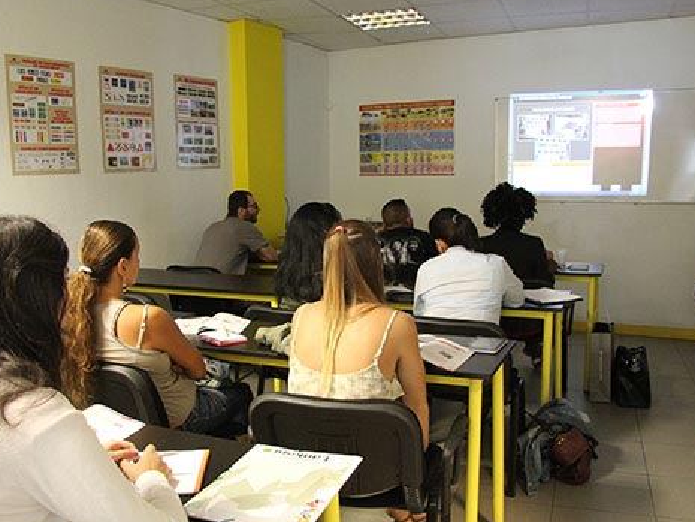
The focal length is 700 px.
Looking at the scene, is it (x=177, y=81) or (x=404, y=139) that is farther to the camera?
(x=404, y=139)

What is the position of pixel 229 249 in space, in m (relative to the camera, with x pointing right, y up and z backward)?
(-0.82, 0.08, -4.84)

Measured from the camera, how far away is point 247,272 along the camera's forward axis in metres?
5.20

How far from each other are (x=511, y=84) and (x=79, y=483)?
219 inches

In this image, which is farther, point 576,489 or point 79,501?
point 576,489

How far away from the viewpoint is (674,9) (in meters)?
5.08

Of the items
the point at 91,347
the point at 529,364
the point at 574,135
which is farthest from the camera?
the point at 574,135

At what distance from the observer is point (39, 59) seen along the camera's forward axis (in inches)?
155

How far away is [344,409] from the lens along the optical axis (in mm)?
1756

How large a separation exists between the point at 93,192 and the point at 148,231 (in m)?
0.56

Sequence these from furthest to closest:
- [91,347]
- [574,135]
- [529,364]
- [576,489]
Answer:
[574,135] > [529,364] > [576,489] > [91,347]

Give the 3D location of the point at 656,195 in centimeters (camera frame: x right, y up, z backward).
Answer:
(245, 52, -559)

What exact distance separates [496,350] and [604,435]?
5.13 ft

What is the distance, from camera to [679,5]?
4948 millimetres

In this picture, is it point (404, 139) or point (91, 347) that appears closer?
point (91, 347)

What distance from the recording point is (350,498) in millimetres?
1990

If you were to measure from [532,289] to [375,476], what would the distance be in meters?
2.14

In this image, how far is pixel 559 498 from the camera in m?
2.94

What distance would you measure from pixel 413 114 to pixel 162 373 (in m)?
4.62

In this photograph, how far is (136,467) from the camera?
1.29 metres

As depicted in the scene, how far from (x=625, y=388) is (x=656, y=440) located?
50 cm

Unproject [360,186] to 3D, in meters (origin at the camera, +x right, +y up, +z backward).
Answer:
(0.13, 0.71, -6.68)

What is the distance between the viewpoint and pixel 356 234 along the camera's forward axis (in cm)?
204
